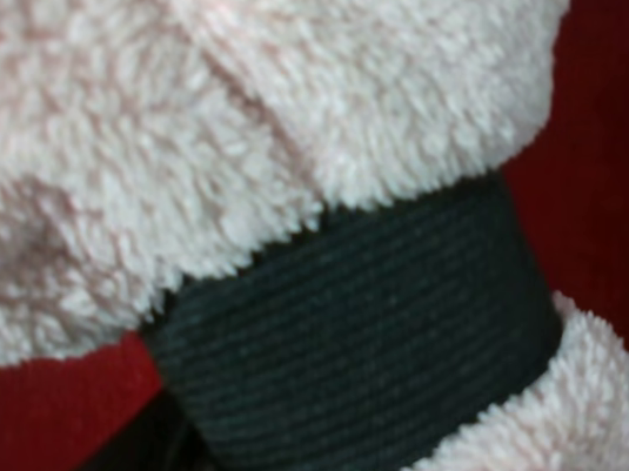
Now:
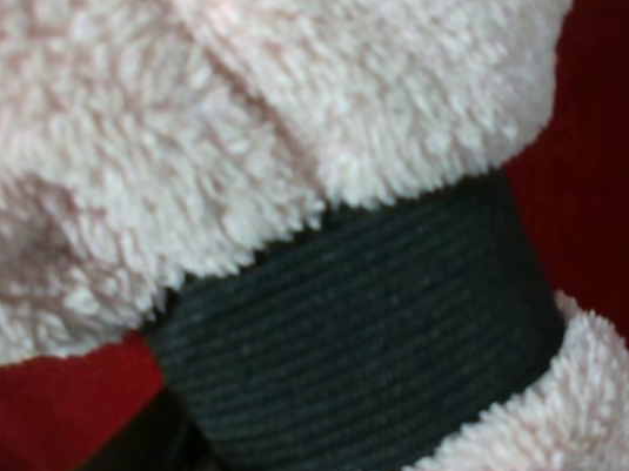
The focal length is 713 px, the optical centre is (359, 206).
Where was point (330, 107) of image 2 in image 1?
moved
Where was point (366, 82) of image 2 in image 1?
moved
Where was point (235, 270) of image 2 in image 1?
moved
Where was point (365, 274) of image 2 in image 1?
moved
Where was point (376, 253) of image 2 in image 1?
moved
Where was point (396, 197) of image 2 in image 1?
moved
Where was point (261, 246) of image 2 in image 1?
moved
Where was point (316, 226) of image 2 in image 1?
moved
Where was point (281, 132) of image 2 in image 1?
moved
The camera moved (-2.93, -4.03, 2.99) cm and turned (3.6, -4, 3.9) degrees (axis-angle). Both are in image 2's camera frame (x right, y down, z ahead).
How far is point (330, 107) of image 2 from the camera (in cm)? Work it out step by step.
Match in image 1: it moved, so can't triangulate
Estimated depth ≈ 7.3 cm
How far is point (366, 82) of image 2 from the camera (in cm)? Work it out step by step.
Match in image 1: it moved, so can't triangulate
Estimated depth ≈ 7.3 cm
